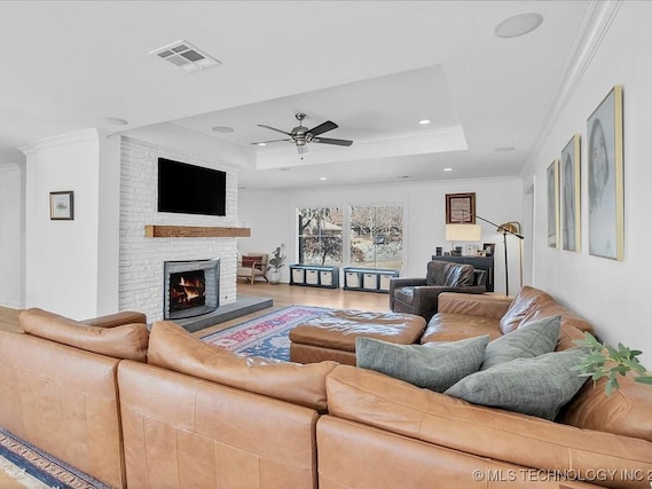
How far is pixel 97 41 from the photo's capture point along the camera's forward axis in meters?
2.04

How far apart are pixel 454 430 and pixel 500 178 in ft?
21.5

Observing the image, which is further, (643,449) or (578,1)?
(578,1)

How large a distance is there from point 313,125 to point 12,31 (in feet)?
9.62

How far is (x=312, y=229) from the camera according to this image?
342 inches

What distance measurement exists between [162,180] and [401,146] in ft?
10.3

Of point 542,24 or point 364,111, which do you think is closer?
point 542,24

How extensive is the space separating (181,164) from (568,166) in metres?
4.21

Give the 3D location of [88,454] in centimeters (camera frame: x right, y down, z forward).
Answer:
(-110, 97, 165)

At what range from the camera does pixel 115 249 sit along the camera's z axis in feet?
12.7

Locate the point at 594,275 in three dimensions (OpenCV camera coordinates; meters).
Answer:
(1.43, 0.17, 1.98)

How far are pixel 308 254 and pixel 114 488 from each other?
7.15 metres

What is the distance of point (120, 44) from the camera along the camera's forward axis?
2.06 metres

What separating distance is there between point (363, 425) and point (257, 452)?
386 millimetres

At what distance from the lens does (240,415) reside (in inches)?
47.7

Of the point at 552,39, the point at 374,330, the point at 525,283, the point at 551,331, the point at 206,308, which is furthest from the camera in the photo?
the point at 525,283

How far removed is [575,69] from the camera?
2.26 metres

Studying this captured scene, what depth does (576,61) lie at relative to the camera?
220 centimetres

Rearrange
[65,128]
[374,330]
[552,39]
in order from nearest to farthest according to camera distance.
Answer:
1. [552,39]
2. [374,330]
3. [65,128]

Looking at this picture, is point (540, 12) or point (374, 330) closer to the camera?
point (540, 12)

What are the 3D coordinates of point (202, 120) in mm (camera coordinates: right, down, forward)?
(-1490, -1486, 4316)

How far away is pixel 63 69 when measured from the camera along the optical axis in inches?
94.1

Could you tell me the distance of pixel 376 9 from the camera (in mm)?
1761
